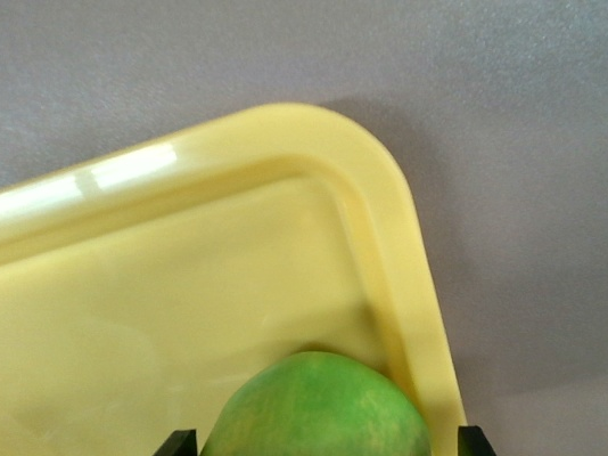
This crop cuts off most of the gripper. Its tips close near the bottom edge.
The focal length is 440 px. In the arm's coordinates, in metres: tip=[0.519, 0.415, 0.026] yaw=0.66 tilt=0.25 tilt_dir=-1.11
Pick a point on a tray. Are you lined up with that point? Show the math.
Tray: at (164, 267)
Going straight down, the gripper lands at: (334, 394)
Error right in the image ~ -0.058 m
Error up in the image ~ 0.061 m
Image right, in the arm's axes = (cos(yaw), sin(yaw)) = (cos(0.66), sin(0.66)) = (0.790, 0.613)
Image up, in the arm's axes = (-sin(yaw), cos(yaw)) = (-0.613, 0.790)
Move = error right * image right + error up * image up = -0.058 * (0.790, 0.613) + 0.061 * (-0.613, 0.790) = (-0.083, 0.013) m
New position = tip + move = (0.519, 0.415) + (-0.083, 0.013) = (0.436, 0.428) m
Length of the move = sqrt((-0.083)**2 + 0.013**2) = 0.084 m
Lined up (within 0.02 m)? 0.084 >= 0.02, so no
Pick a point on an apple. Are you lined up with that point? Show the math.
Apple: at (315, 455)
Going straight down, the gripper lands at: (334, 394)
Error right in the image ~ 0.001 m
Error up in the image ~ 0.026 m (measured parallel to the ground, though from here the point appears below the landing spot)
Image right, in the arm's axes = (cos(yaw), sin(yaw)) = (cos(0.66), sin(0.66)) = (0.790, 0.613)
Image up, in the arm's axes = (-sin(yaw), cos(yaw)) = (-0.613, 0.790)
Move = error right * image right + error up * image up = 0.001 * (0.790, 0.613) + 0.026 * (-0.613, 0.790) = (-0.015, 0.021) m
New position = tip + move = (0.519, 0.415) + (-0.015, 0.021) = (0.504, 0.436) m
Length of the move = sqrt((-0.015)**2 + 0.021**2) = 0.026 m
Lined up (within 0.02 m)? 0.026 >= 0.02, so no
